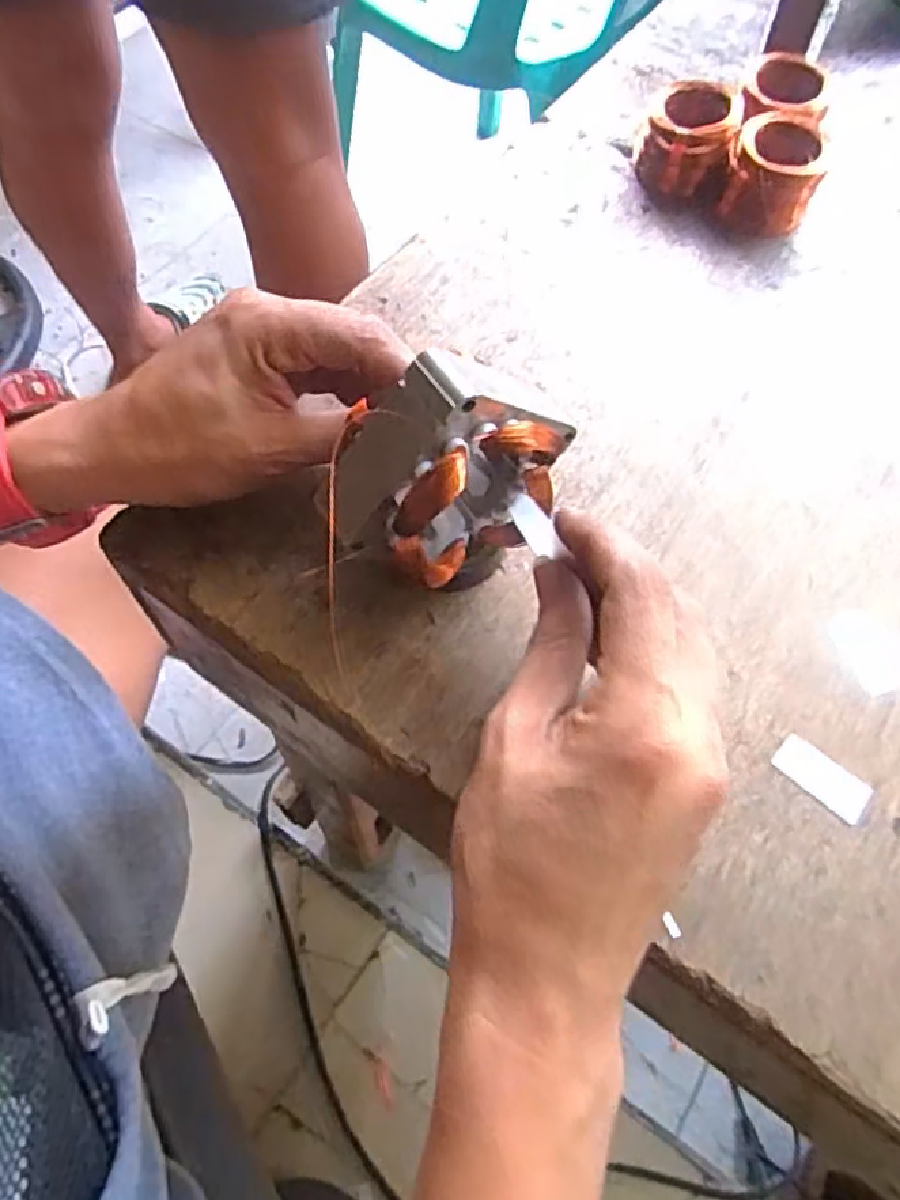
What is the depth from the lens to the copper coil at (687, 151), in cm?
46.3
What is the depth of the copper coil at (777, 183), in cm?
44.8
